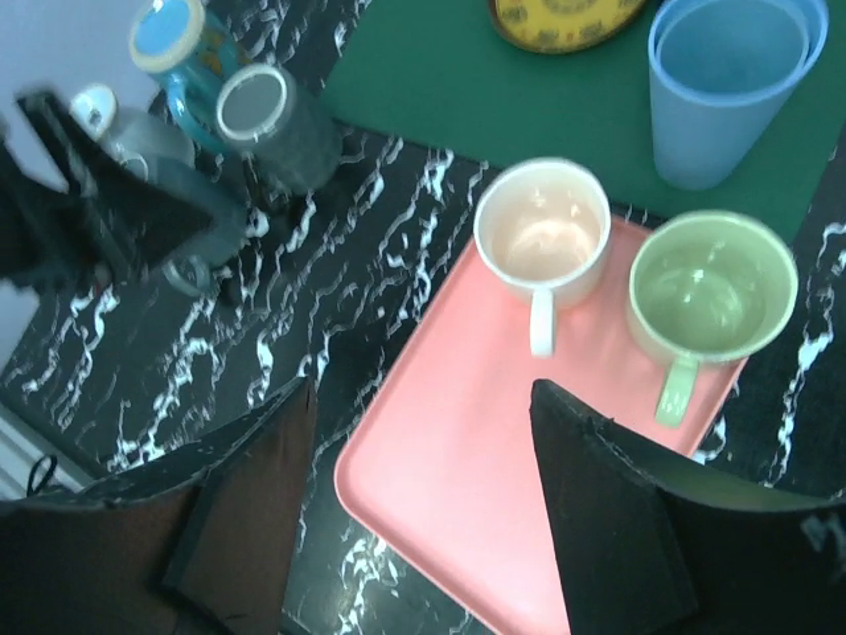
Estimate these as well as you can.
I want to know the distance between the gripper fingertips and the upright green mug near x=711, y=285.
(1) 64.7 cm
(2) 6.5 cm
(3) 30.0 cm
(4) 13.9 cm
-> 3
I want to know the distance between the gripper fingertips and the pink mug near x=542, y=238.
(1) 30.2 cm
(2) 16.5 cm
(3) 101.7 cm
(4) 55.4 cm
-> 1
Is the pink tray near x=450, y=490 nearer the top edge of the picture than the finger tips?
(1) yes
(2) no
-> 2
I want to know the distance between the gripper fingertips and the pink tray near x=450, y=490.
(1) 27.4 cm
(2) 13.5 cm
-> 1
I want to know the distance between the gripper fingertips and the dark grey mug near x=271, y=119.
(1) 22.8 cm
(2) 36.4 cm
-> 2
